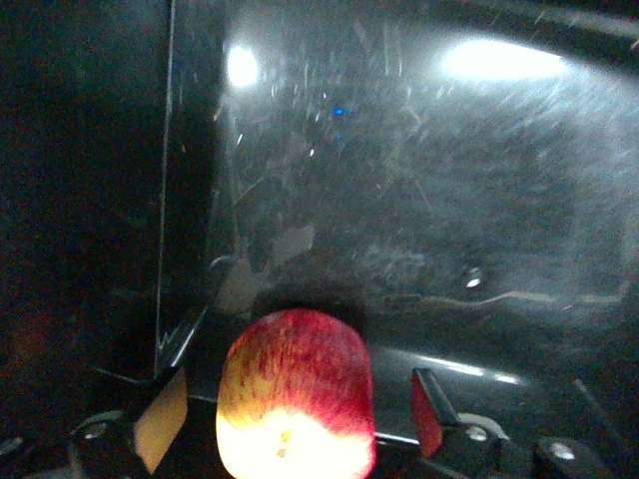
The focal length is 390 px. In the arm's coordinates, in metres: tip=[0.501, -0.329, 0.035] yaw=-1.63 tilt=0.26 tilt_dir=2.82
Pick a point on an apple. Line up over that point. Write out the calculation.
Apple: at (296, 393)
Going straight down, the gripper lands at: (298, 390)
Error right in the image: about 0.002 m
Error up in the image: about 0.017 m
Image right, in the arm's axes = (cos(yaw), sin(yaw)) = (cos(-1.63), sin(-1.63)) = (-0.059, -0.998)
Image up, in the arm's axes = (-sin(yaw), cos(yaw)) = (0.998, -0.059)
Move = error right * image right + error up * image up = 0.002 * (-0.059, -0.998) + 0.017 * (0.998, -0.059) = (0.017, -0.003) m
Target = tip + move = (0.501, -0.329) + (0.017, -0.003) = (0.518, -0.332) m
Distance to move = sqrt(0.017^2 + (-0.003)^2) = 0.017 m
Already lined up (within 0.02 m)? 0.017 < 0.02, so yes
